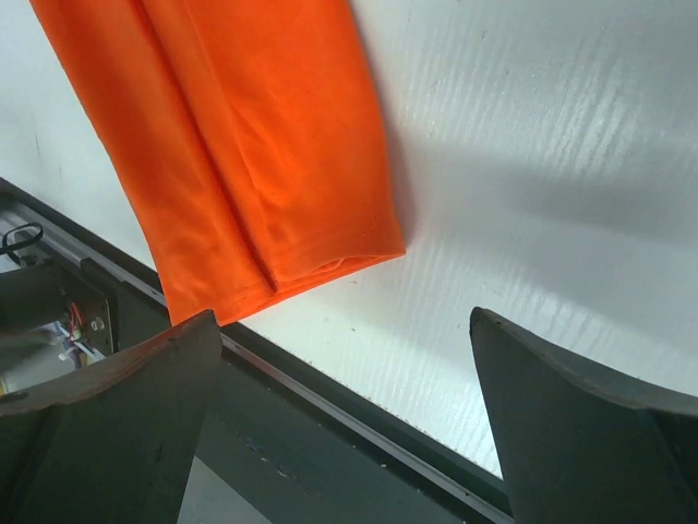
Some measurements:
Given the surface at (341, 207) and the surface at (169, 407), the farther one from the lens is the surface at (341, 207).
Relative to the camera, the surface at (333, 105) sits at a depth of 200 mm.
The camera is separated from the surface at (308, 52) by 198 mm.
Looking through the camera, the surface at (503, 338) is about 120 mm away.
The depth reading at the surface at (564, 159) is 155 mm.
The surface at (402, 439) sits 245 mm from the camera.
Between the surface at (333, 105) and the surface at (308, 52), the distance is 26 mm.
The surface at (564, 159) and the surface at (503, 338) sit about 78 mm from each other.
